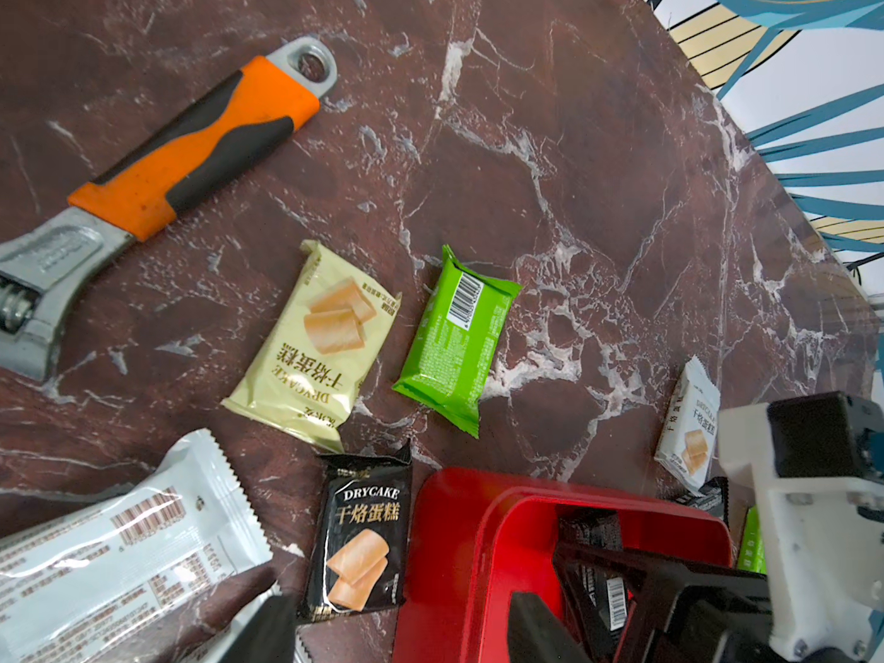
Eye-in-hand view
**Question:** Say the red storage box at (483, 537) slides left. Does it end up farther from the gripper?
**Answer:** No.

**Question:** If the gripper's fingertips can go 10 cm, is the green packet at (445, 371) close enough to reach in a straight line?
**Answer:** No.

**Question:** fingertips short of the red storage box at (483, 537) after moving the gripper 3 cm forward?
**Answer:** Yes.

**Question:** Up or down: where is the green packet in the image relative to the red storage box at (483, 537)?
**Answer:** up

